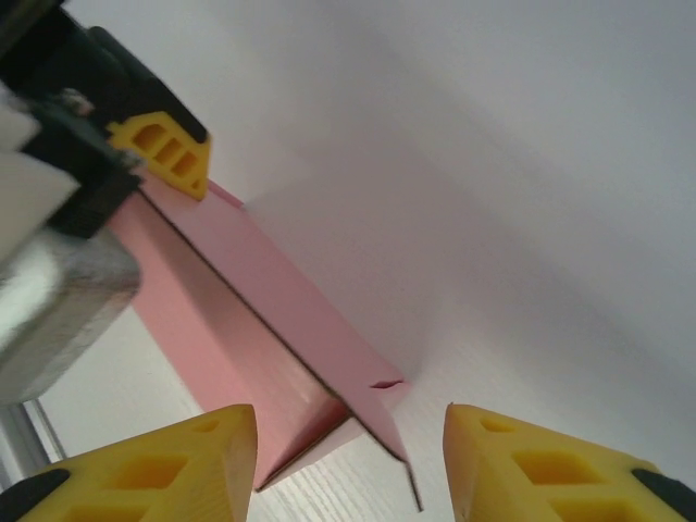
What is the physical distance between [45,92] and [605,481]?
0.502 ft

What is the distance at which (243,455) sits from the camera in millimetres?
82

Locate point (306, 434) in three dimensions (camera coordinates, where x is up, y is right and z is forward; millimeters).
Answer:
(-48, -12, 118)

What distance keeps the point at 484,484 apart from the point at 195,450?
0.159ft

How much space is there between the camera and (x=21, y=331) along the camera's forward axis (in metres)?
0.08

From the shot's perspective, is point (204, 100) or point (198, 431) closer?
point (198, 431)

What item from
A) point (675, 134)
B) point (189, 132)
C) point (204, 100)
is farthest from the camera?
point (204, 100)

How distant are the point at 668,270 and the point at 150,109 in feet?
0.77

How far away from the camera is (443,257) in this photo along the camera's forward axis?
0.749 feet

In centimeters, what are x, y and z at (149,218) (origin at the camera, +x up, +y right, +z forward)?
(1.4, -6.7, 14.2)

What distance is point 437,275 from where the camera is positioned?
227 mm

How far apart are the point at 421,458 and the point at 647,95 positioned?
220 millimetres

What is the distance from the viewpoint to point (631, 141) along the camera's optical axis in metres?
0.22

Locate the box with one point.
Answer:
[219,317]

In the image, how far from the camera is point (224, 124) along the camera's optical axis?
283mm

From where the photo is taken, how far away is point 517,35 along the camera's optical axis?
245 mm

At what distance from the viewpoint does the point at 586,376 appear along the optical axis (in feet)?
0.65
